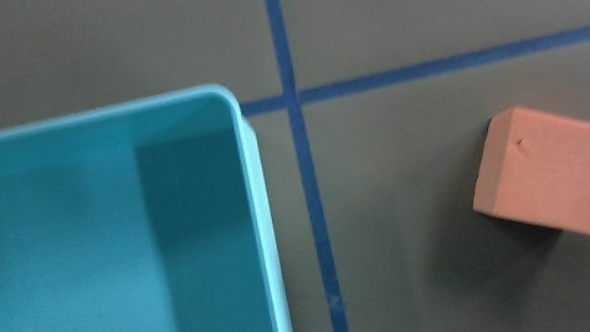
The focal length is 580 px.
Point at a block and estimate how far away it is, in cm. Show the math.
Position in the image: (548, 168)
Edges: (537, 224), (559, 116)
Apparent size = sqrt((559 - 537)^2 + (224 - 116)^2) = 110 px
Actual size: about 6.3 cm
Depth = focal length * actual size / apparent size = 580 * 6.3 / 110 = 33.2 cm
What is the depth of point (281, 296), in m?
0.332
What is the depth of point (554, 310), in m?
0.382
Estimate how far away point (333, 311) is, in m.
0.384
